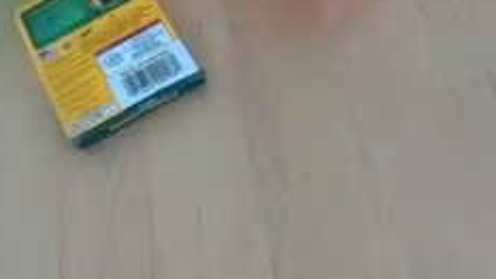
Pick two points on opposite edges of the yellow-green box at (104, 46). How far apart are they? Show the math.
Real size ≈ 7.2 cm
Edges: (40, 84), (164, 13)
Size in pixels = √((164 − 40)² + (84 − 13)²) = 143 px
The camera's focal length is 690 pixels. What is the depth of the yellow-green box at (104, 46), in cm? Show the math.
Depth = focal length × real size / size in pixels = 690 × 7.2 / 143 = 34.7 cm
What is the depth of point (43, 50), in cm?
36.0
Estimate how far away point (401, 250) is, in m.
0.281
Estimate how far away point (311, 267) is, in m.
0.286
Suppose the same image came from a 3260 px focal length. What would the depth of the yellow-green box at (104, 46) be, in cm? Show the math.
Depth = focal length × real size / size in pixels = 3260 × 7.2 / 143 = 164.1 cm
